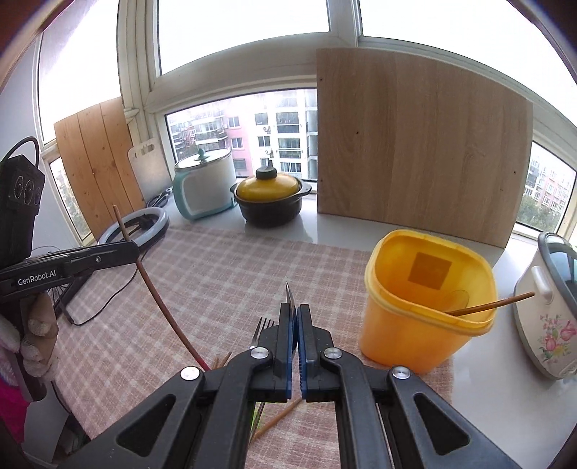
Operator: Whats the length of the yellow lid at (269, 186)
I need it in cm.
Robot: 14.7 cm
Operator: i need the depth for the yellow lid at (269, 186)
I need it in cm.
Robot: 47.8 cm
Operator: Give me the depth of the wooden board at (425, 144). I need it in cm.
Robot: 37.4 cm
